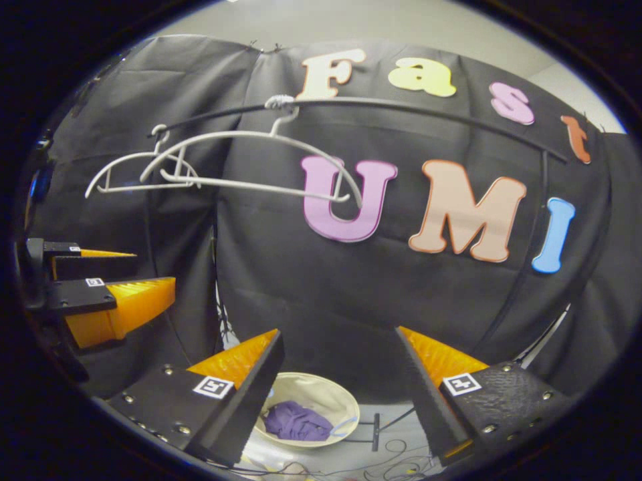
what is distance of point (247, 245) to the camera 31.6 in.
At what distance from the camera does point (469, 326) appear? 22.6 in.
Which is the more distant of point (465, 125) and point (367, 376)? Point (367, 376).
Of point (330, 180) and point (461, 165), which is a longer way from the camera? Point (330, 180).
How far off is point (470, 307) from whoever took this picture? 22.2 in.
